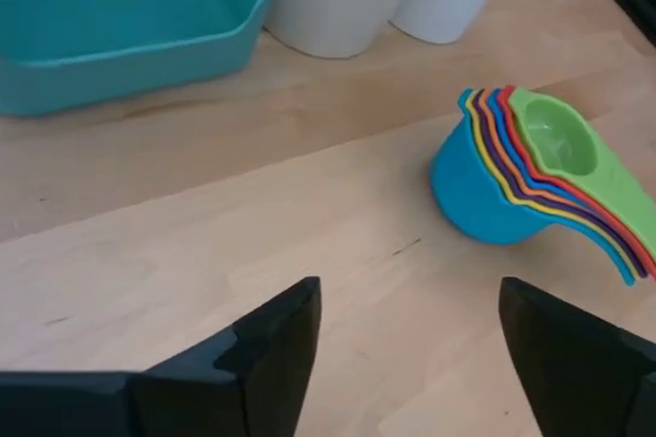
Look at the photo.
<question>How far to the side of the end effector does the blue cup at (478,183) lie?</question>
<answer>Estimate: 47 millimetres to the right.</answer>
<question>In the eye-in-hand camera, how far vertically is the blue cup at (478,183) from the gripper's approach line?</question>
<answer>A correction of 4 millimetres up.</answer>
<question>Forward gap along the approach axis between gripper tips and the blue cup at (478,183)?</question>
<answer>109 millimetres ahead.</answer>
